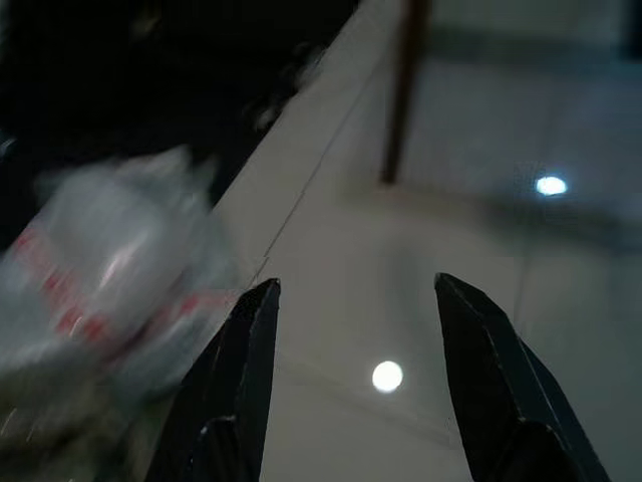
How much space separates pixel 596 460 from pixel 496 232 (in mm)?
882

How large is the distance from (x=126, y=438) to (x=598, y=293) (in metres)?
0.864

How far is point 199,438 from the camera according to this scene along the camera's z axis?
6.3 cm

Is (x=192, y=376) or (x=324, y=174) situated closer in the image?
(x=192, y=376)

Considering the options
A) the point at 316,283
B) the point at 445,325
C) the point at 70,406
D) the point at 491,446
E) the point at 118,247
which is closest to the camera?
the point at 491,446

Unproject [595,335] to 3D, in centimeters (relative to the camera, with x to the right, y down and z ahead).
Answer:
(52.9, 18.5, 79.1)

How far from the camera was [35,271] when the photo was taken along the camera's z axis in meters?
0.643

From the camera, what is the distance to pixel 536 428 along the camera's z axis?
6.4 centimetres

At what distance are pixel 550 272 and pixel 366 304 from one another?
0.385 metres

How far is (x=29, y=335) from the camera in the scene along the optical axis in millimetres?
568

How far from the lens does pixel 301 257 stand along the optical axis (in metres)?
0.868

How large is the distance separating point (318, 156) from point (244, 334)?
37.84 inches

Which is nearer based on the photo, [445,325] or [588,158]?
[445,325]

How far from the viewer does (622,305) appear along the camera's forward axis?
0.815 m

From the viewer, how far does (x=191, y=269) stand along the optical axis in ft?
2.619

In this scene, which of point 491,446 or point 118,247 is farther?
point 118,247

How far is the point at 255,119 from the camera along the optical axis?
1.083 meters

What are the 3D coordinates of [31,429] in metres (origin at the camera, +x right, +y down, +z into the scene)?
(-0.282, 0.182, 0.396)

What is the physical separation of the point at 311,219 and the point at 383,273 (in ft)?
0.664

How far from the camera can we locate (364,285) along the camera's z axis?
2.737ft

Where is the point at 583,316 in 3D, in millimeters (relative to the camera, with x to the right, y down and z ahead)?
(514, 150, 805)

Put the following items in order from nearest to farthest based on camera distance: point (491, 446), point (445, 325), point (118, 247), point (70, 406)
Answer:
point (491, 446) < point (445, 325) < point (70, 406) < point (118, 247)

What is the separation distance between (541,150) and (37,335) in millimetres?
1092
